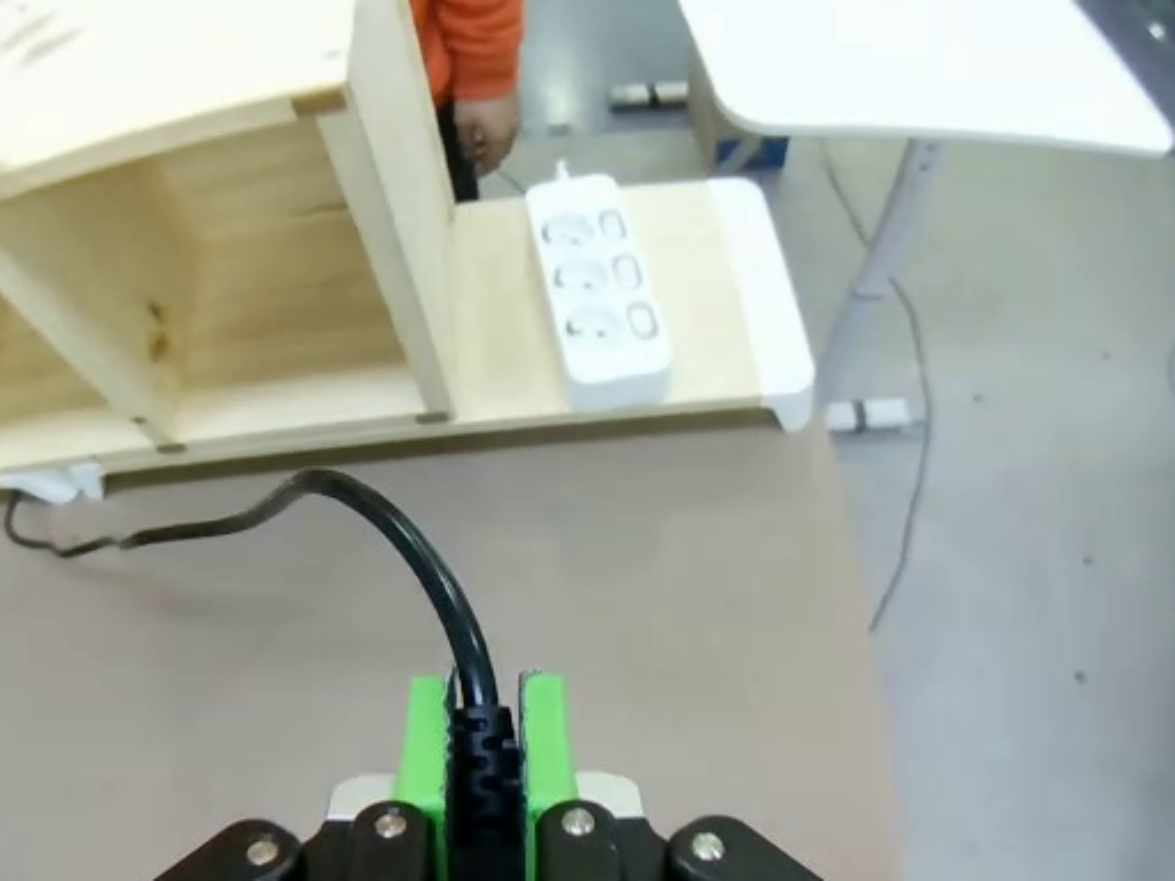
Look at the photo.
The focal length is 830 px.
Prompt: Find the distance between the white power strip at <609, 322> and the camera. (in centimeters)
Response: Estimated at 52.1 cm.

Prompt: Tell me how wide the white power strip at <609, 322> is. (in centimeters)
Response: Maybe 6.8 cm.

